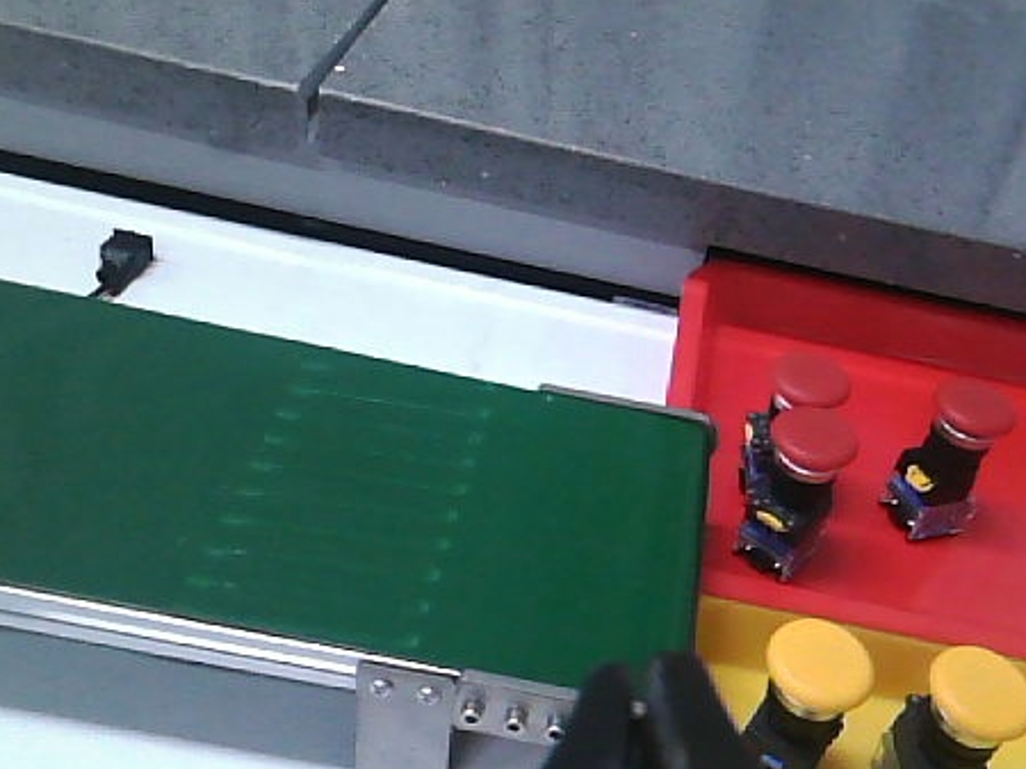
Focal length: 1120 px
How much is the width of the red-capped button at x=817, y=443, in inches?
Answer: The red-capped button at x=817, y=443 is roughly 1.4 inches across.
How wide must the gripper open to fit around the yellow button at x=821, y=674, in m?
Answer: In reality, the yellow button at x=821, y=674 is 0.037 metres wide.
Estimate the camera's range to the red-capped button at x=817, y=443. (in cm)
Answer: The range from the camera to the red-capped button at x=817, y=443 is 47.8 centimetres.
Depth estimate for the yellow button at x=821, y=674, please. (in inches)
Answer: The yellow button at x=821, y=674 lies at roughly 15.2 inches from the camera.
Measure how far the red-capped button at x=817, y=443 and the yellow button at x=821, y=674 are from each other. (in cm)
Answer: Between the red-capped button at x=817, y=443 and the yellow button at x=821, y=674, the distance is 12.2 centimetres.
